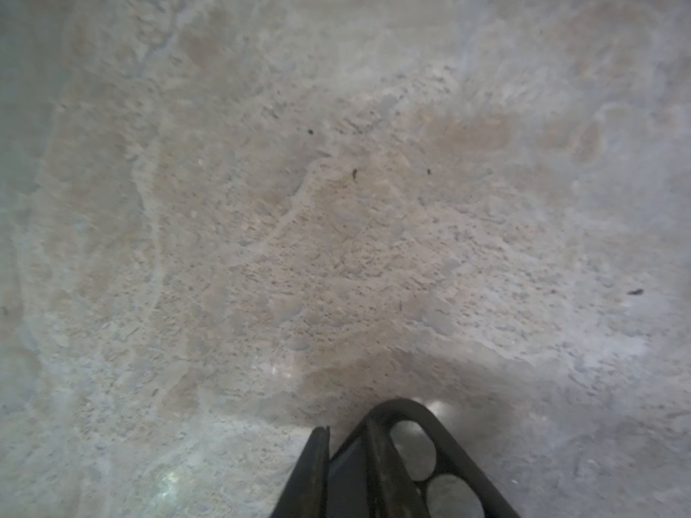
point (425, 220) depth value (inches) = 3
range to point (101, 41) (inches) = 3
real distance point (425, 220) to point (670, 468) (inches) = 5
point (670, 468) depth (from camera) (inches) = 4
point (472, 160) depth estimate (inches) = 3
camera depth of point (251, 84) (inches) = 3
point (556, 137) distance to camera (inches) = 3
